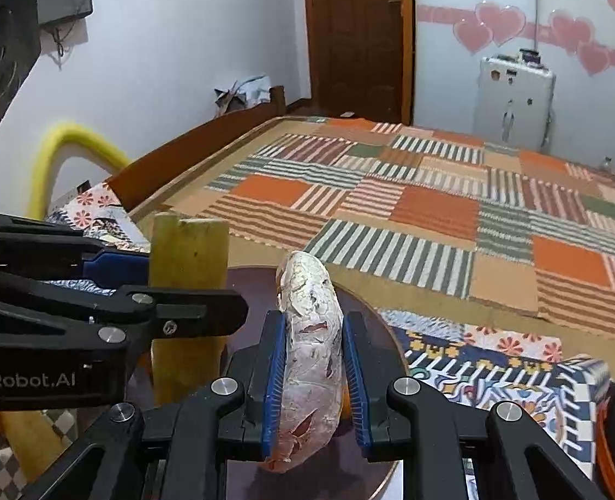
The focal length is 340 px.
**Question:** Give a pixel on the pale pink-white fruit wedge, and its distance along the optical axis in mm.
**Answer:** [312, 359], 109 millimeters

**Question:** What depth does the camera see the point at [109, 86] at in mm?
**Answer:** 1145 millimeters

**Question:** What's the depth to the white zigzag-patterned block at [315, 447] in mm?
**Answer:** not in the image

